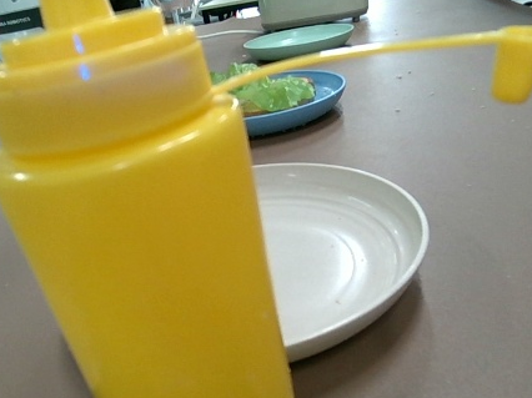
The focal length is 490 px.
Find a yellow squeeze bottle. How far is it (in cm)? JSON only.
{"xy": [121, 175], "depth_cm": 6.9}
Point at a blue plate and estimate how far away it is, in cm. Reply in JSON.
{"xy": [262, 125], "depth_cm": 47.3}
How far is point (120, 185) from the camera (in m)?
0.069
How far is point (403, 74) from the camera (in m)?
0.622
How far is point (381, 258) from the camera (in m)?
0.257
